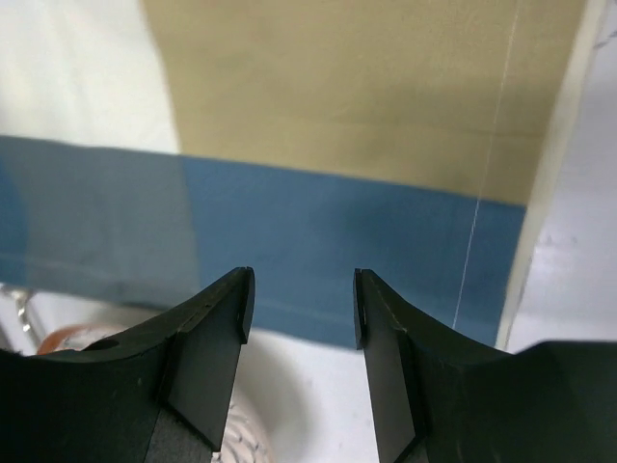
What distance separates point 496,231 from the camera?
170 mm

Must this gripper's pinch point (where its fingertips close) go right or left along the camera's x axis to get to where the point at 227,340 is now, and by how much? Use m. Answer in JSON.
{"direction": "left", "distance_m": 0.022}

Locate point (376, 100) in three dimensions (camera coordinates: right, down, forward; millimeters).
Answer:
(25, -55, 161)

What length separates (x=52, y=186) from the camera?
0.785ft

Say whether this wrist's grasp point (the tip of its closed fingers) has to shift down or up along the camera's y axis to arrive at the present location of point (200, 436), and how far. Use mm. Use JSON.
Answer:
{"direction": "down", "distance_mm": 32}

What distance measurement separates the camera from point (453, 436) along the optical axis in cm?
5.5

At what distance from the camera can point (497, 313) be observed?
18.7 cm

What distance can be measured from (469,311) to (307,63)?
0.14 meters

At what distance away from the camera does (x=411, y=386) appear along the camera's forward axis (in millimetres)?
66

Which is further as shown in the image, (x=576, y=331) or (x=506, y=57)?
(x=576, y=331)

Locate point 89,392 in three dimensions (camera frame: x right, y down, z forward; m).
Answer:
(-0.030, 0.022, 0.049)

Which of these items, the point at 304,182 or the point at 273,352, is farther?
the point at 273,352

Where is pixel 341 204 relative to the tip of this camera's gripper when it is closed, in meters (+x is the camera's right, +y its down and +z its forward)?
(0.018, -0.031, 0.038)

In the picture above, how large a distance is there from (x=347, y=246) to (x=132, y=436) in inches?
5.65

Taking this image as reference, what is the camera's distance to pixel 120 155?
210mm

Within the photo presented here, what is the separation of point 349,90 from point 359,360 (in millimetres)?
156

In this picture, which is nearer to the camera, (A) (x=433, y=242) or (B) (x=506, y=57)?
(B) (x=506, y=57)

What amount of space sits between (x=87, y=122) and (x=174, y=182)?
0.06 metres

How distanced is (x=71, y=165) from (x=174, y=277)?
0.299 feet

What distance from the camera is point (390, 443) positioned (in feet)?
0.28

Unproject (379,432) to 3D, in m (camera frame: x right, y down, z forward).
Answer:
(0.017, 0.055, 0.102)

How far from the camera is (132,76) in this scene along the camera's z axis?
0.599 feet

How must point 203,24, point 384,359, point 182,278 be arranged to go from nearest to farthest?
point 384,359 < point 203,24 < point 182,278

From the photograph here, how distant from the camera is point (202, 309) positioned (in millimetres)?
101

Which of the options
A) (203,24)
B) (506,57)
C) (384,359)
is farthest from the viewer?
(203,24)

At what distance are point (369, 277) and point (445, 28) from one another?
9.8 centimetres

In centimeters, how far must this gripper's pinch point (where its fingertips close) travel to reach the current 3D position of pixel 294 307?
8.1
